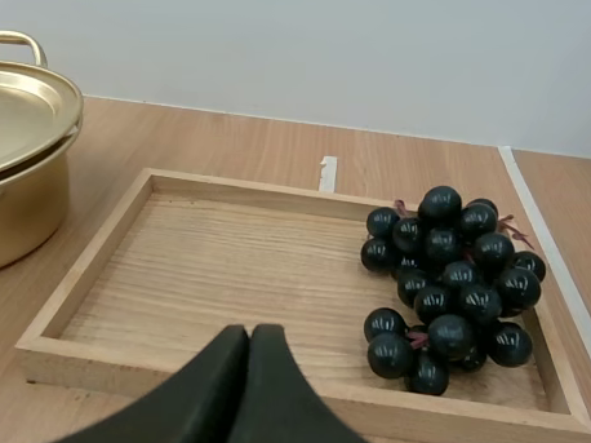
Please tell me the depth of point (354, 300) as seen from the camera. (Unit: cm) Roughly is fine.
About 29 centimeters

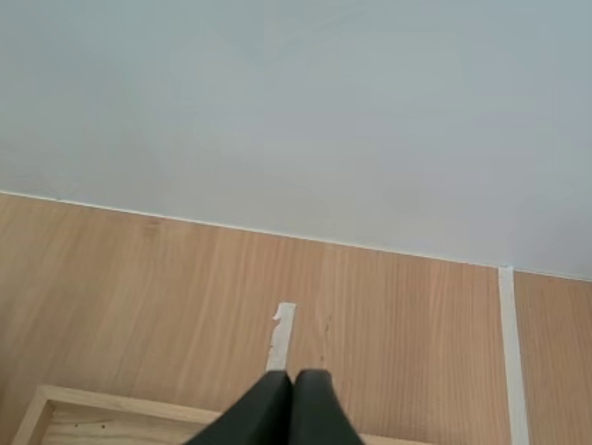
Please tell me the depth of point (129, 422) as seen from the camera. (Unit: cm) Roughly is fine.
About 33 centimeters

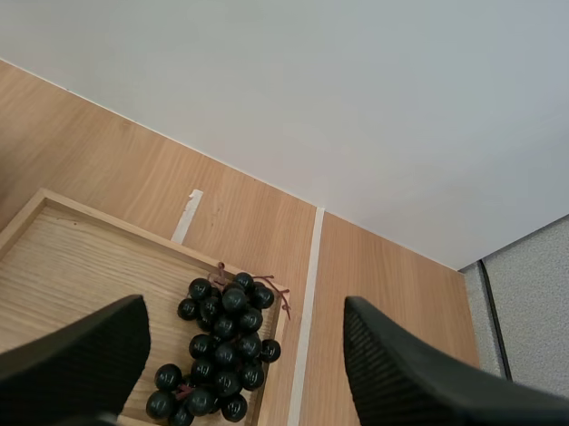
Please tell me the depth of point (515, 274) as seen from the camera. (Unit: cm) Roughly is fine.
About 49 centimeters

